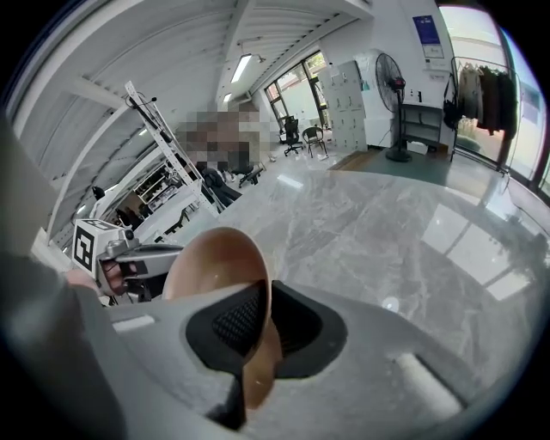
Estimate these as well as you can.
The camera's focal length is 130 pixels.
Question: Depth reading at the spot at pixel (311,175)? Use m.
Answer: 0.42

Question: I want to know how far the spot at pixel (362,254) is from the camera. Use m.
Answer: 0.18

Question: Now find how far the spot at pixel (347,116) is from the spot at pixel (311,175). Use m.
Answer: 2.81

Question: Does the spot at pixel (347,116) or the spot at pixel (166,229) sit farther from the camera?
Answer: spot at pixel (347,116)

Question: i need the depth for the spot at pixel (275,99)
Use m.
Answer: 3.96

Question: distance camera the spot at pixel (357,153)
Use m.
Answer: 2.24

